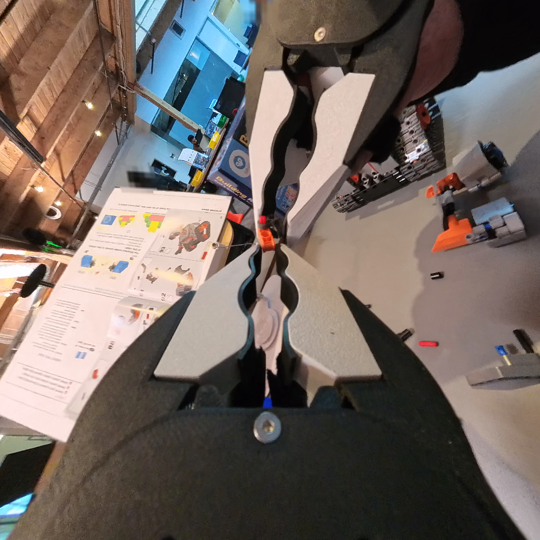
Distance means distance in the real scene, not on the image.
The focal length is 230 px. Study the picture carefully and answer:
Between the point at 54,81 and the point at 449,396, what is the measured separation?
6.40 meters

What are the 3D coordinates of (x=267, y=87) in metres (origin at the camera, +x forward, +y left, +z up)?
(0.137, 0.001, 0.110)

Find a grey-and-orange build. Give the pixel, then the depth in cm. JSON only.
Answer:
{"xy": [479, 222], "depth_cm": 20.1}

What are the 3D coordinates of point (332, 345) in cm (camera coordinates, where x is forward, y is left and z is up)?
(7.2, -2.0, -2.4)

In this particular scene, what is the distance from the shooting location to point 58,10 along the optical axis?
341.3 cm

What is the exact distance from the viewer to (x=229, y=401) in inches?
11.65

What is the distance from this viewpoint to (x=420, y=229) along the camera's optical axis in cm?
28.9

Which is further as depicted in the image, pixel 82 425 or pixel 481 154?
pixel 481 154

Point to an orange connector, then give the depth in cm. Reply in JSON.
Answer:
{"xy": [266, 238], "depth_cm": 14.7}

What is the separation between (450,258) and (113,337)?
0.47 m

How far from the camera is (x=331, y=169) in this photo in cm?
12.5

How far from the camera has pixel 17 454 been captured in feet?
4.11

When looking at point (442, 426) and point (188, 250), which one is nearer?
point (442, 426)

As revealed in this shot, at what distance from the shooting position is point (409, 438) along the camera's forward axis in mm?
50

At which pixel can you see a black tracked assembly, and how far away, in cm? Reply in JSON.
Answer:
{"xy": [414, 146], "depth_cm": 28.2}

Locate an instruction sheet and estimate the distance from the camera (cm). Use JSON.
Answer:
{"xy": [117, 263], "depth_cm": 42.0}

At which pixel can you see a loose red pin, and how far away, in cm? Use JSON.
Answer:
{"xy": [428, 344], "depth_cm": 22.8}

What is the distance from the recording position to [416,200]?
0.31 metres

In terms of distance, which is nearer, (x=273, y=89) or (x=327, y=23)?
(x=327, y=23)

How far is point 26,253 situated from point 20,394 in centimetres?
471.8

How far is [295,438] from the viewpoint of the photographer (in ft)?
0.16

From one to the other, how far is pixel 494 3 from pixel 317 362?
0.22 metres
